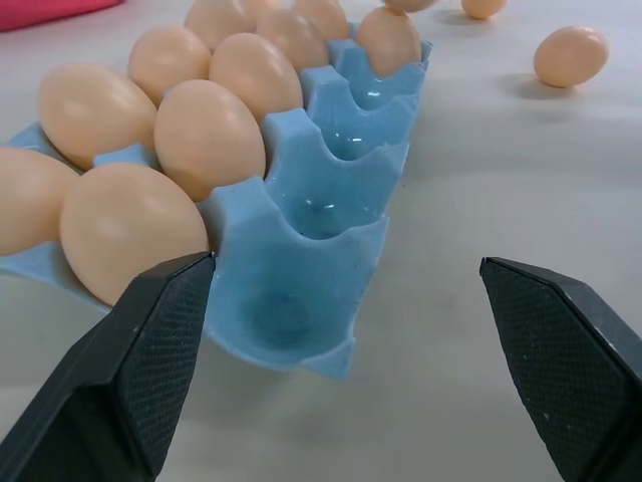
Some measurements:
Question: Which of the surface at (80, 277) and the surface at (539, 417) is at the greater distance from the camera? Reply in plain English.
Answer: That's the surface at (80, 277).

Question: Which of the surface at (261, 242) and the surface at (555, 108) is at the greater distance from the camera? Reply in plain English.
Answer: That's the surface at (555, 108).

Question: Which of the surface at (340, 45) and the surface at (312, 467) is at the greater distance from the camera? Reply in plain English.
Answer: That's the surface at (340, 45).

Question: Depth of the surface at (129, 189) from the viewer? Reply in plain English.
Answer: The surface at (129, 189) sits about 9.9 cm away.

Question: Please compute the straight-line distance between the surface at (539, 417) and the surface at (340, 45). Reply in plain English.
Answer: approx 19.0 cm

